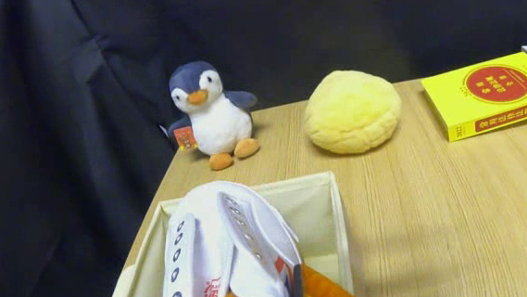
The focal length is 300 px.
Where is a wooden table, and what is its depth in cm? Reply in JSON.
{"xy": [516, 243], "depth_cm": 29.2}
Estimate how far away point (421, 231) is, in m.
0.364
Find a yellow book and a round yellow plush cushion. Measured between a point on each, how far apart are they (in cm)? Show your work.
Yellow book: pixel (494, 94), depth ≈ 45.7 cm
Round yellow plush cushion: pixel (352, 110), depth ≈ 46.6 cm
Offset in the image plane ≈ 28.0 cm
Depth offset = 46.6 − 45.7 = 0.9 cm
Distance = √(offset in the image plane² + depth offset²) = √(28.0² + 0.9²) = 28.0 cm
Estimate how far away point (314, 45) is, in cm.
70.6
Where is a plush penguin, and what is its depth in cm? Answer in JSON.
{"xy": [214, 112], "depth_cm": 55.4}
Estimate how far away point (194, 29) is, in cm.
72.2
